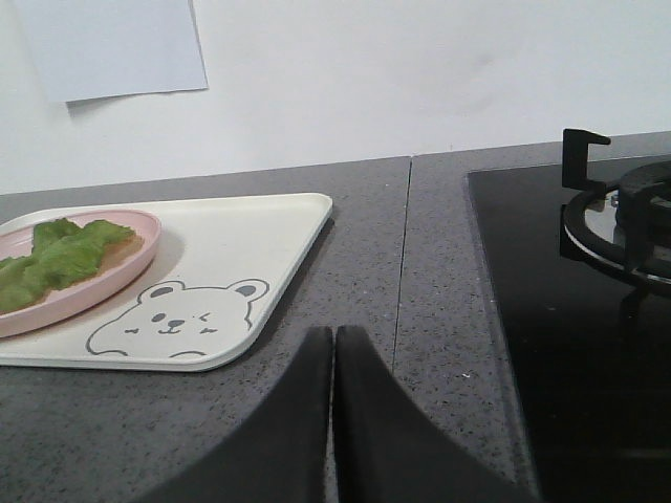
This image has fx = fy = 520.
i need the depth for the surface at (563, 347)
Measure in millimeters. Around 270 mm
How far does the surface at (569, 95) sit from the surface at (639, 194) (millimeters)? Around 308 mm
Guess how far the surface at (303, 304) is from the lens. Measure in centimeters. Around 35.7 cm
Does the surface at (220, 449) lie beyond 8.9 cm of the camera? No
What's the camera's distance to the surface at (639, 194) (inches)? Around 12.7 in
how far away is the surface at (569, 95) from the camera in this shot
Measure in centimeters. Around 59.1 cm
